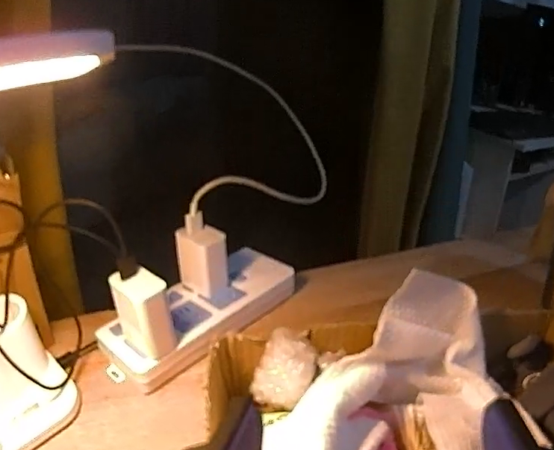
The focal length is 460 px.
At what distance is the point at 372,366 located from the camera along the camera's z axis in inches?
10.54

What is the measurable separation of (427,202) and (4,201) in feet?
3.189

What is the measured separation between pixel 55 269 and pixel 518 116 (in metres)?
1.343

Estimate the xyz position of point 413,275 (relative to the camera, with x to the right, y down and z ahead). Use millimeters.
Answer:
(85, 31, 277)

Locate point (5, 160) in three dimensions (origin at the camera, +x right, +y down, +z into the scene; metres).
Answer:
(-0.223, -0.059, 0.323)

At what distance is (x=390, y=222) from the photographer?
3.223ft

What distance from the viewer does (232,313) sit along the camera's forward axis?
383mm

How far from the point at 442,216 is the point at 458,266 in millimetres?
659

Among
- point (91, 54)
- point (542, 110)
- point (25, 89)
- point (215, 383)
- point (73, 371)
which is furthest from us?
point (542, 110)

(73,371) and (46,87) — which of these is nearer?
(73,371)

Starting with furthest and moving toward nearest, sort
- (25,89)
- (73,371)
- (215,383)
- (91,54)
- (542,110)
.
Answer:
(542,110) > (25,89) > (73,371) > (215,383) > (91,54)

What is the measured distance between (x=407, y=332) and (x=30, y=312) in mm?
310

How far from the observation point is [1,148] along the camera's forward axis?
352mm

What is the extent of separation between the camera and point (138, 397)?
32.6cm

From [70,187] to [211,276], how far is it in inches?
12.37

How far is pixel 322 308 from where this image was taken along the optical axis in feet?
1.403

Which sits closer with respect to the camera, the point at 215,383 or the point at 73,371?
the point at 215,383

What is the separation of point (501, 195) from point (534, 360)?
3.109 feet

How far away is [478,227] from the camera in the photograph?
1199 millimetres

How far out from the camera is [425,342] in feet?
0.930

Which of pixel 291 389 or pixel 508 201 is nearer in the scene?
pixel 291 389

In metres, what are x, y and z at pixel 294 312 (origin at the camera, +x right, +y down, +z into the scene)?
(0.016, 0.081, 0.423)

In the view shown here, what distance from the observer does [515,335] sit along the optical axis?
0.991 feet
